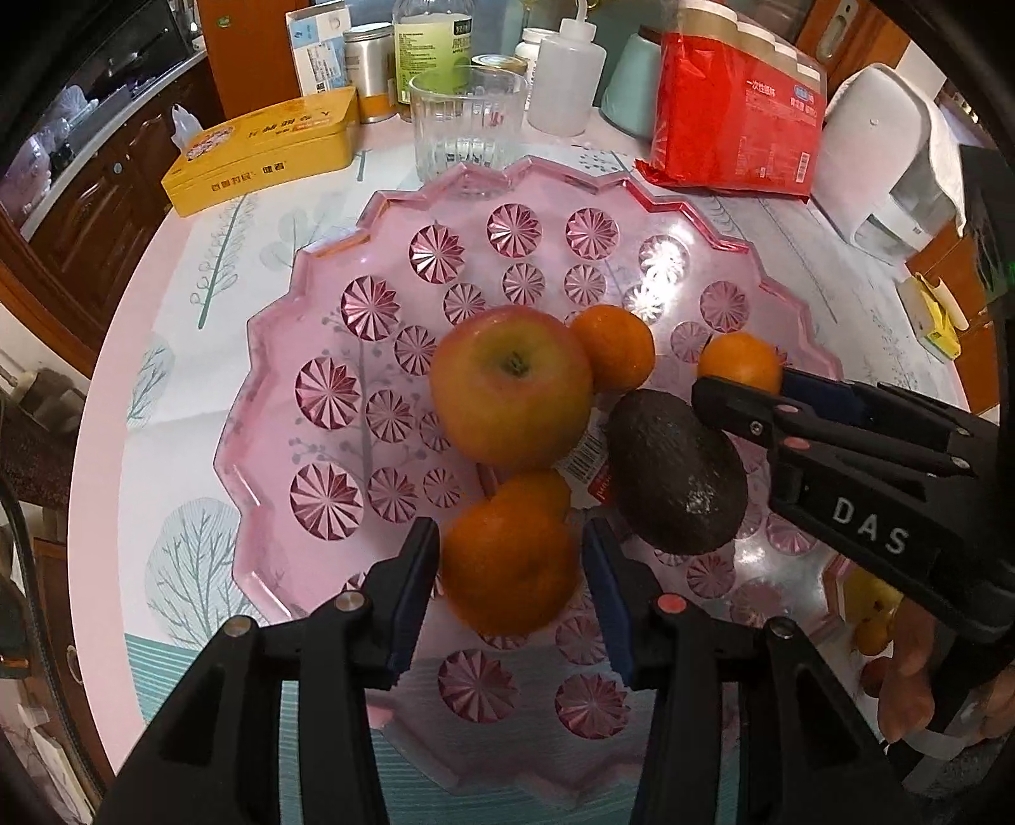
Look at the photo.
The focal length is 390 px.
As the camera sees it, on which side, left or right, is the avocado free to be touched without a sideways swipe also catching the red-yellow apple?
Answer: right
Which way should the avocado slide to reach the farther side edge of the photo, right or left?
Answer: left
